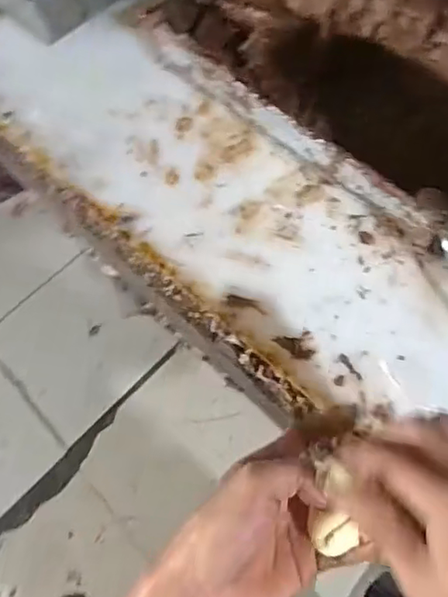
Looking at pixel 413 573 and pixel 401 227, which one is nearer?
pixel 413 573

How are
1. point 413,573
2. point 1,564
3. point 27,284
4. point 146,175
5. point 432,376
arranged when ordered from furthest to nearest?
point 27,284 → point 1,564 → point 146,175 → point 432,376 → point 413,573

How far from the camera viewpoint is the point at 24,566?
54.66 inches

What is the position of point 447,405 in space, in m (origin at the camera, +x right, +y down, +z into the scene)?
(0.188, 0.087, 0.495)

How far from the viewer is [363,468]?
1.081 ft

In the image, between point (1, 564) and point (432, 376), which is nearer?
point (432, 376)

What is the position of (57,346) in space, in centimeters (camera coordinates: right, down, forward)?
(-40.2, 10.7, 149.8)

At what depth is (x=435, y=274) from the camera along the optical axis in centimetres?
54.3

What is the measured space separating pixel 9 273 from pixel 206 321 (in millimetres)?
1370

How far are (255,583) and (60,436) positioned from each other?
46.88 inches

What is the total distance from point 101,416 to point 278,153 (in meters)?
1.009

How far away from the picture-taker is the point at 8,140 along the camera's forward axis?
67.1 centimetres

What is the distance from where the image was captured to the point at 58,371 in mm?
1486

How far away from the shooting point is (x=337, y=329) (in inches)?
20.96

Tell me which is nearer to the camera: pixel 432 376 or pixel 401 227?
pixel 432 376

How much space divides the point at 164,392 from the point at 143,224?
94.6 centimetres

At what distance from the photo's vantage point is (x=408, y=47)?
22.83 inches

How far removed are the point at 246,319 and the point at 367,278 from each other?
120 mm

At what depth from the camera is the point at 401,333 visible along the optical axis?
52.5 cm

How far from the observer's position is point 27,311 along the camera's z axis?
1568mm

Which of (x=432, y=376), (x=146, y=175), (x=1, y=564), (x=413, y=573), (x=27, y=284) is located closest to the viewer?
(x=413, y=573)

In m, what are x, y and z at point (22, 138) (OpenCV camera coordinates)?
(-0.228, -0.182, 0.658)

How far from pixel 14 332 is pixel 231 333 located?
1119 millimetres
